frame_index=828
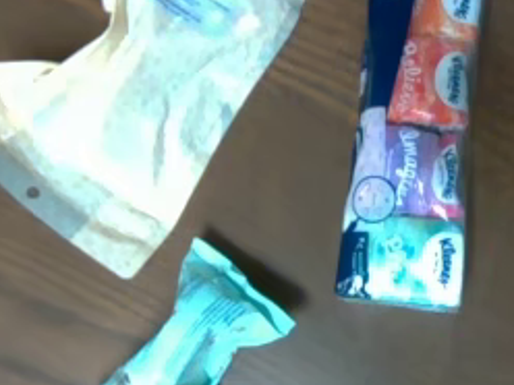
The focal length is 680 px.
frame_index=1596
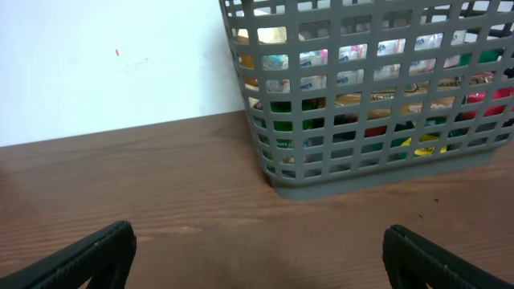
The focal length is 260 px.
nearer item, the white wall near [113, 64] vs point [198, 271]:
point [198, 271]
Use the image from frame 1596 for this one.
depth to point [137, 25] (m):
0.510
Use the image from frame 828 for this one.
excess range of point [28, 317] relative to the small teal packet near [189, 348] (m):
0.066
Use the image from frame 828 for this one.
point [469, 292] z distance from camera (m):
0.424
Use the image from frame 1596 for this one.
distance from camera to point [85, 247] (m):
0.071
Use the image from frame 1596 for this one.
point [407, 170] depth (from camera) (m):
0.345
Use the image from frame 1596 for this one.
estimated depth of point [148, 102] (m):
0.593
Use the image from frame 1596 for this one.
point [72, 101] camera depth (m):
0.573
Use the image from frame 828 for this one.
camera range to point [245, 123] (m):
0.470
